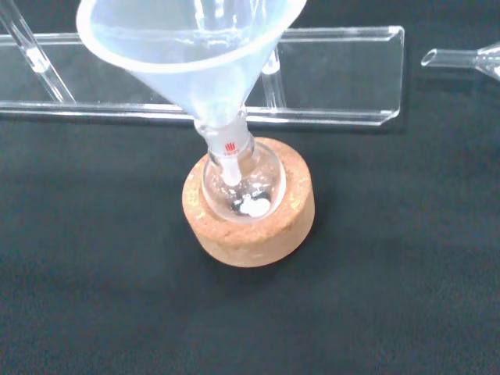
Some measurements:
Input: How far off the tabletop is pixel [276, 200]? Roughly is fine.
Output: approx. 32 mm
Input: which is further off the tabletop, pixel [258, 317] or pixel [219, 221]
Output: pixel [219, 221]
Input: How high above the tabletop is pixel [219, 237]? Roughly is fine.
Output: approx. 29 mm
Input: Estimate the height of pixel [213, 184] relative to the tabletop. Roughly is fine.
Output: approx. 40 mm
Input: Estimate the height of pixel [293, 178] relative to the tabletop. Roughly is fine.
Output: approx. 31 mm
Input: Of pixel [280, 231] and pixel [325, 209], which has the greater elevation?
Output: pixel [280, 231]
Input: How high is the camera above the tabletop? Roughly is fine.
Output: approx. 255 mm
